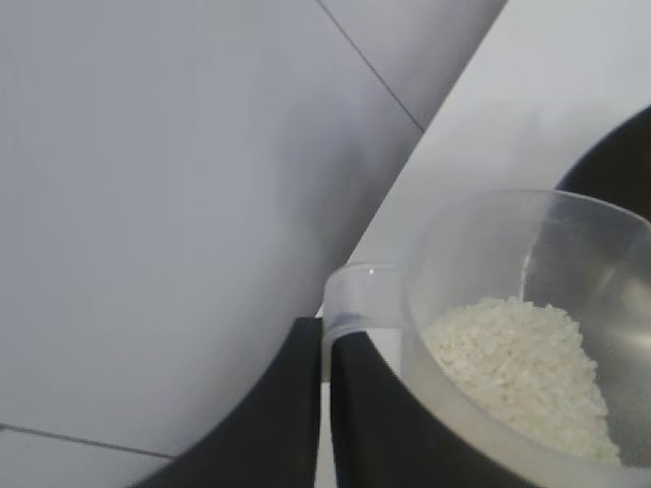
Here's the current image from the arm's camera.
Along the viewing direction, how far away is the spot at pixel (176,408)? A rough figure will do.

45 centimeters.

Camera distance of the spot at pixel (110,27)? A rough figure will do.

34 centimeters.

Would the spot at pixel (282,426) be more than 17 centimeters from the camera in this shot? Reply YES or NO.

NO.

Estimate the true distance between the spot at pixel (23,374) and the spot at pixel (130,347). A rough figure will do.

7 centimeters.

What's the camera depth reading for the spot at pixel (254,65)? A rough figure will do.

41 centimeters.

